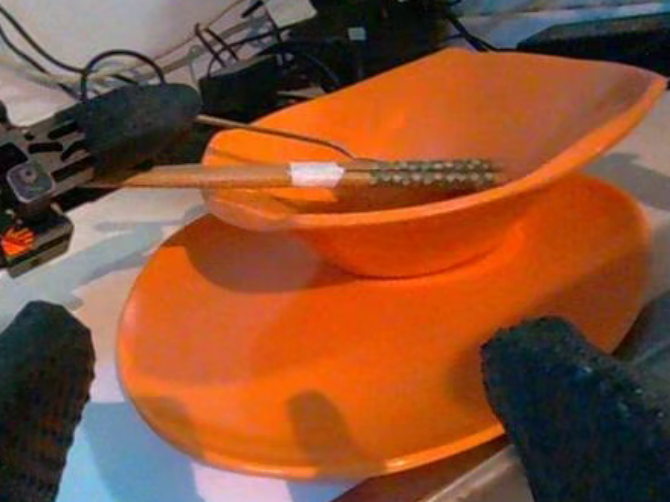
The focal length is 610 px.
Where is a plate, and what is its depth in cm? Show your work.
Position in the image: (269, 360)
Endpoints: (120, 365), (640, 307)
Apparent size = sqrt((640 - 120)^2 + (365 - 307)^2) = 523 px
Real size: about 19.4 cm
Depth = focal length * real size / apparent size = 610 * 19.4 / 523 = 22.6 cm
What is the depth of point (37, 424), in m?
0.079
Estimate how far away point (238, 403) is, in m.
0.226
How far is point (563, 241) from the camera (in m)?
0.256
